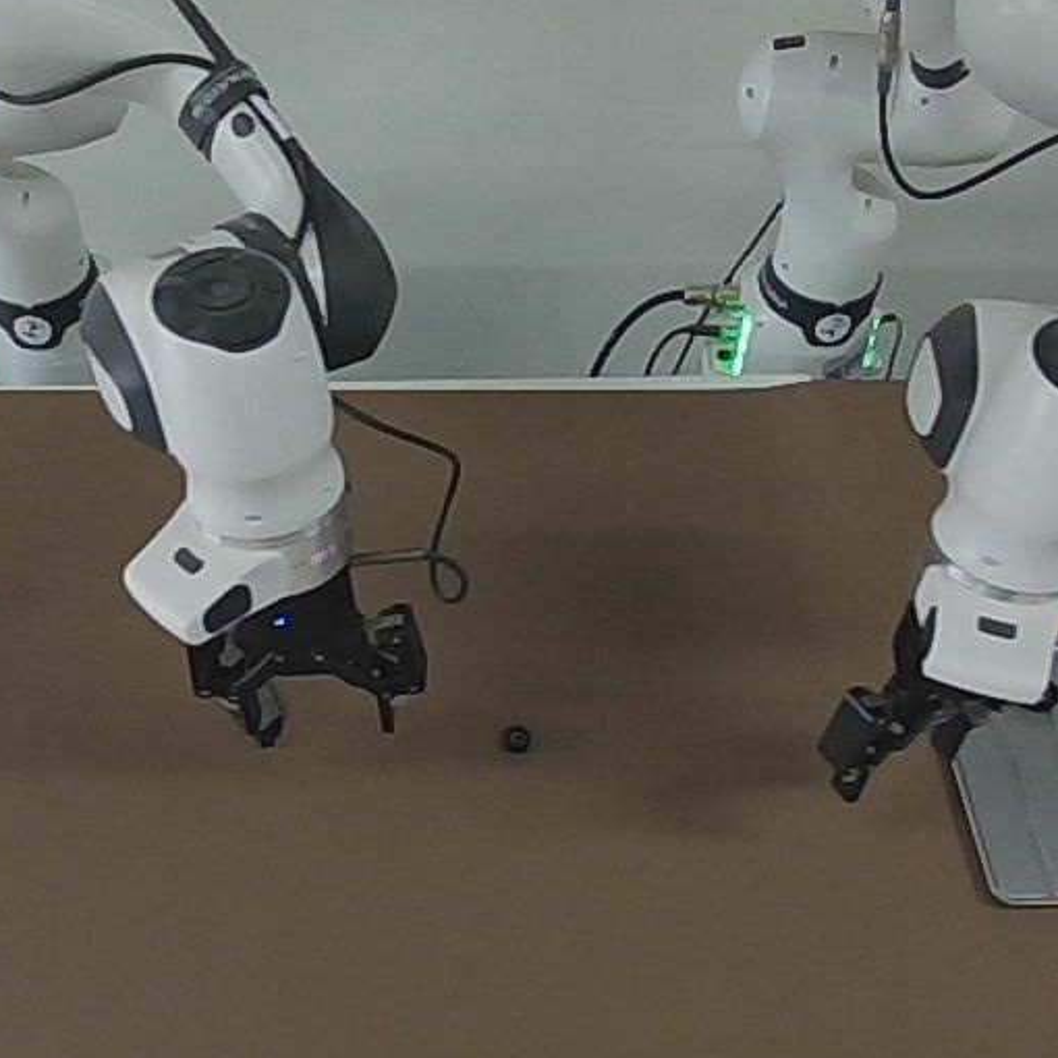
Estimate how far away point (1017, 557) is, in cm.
70.1
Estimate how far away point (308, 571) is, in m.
0.71
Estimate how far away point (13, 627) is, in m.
1.07
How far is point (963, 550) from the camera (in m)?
0.72
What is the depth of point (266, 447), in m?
0.64
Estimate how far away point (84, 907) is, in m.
0.93
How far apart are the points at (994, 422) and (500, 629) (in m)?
0.48
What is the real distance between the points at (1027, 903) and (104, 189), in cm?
147.7
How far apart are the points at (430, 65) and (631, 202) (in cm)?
36.7
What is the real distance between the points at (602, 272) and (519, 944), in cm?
129.4
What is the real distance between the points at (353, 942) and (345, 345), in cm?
42.6
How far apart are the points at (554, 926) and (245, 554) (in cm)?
39.3
